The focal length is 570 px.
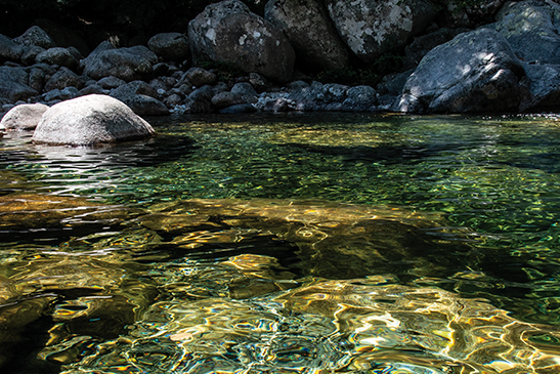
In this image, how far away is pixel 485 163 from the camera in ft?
20.2

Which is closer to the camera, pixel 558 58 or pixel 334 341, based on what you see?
pixel 334 341

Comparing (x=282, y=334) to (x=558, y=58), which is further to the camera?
(x=558, y=58)

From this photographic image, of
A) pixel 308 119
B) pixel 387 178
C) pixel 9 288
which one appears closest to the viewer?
pixel 9 288

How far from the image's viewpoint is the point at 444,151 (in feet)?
23.6

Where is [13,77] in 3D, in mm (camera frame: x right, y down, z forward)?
(-6851, -2781, 14903)

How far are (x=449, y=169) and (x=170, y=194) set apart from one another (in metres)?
2.86

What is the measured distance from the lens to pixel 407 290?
2644 mm

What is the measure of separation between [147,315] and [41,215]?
7.06 feet

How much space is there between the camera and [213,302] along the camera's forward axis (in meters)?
2.55

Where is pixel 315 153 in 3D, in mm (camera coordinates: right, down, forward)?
(456, -417, 7289)

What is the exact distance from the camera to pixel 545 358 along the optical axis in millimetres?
2003

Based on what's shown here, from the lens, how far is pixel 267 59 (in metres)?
16.5

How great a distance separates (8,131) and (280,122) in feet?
17.4

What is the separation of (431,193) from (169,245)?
237 cm

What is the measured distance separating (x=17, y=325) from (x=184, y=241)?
52.7 inches

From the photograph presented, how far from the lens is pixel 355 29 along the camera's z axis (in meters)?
17.1

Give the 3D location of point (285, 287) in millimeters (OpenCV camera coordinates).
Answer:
(25, 494, 2735)

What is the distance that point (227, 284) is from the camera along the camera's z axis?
278 cm

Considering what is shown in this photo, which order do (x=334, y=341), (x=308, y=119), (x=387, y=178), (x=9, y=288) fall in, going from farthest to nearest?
1. (x=308, y=119)
2. (x=387, y=178)
3. (x=9, y=288)
4. (x=334, y=341)

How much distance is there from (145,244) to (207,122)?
8.71 m

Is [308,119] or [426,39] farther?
[426,39]

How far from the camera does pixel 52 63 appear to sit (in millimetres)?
16427
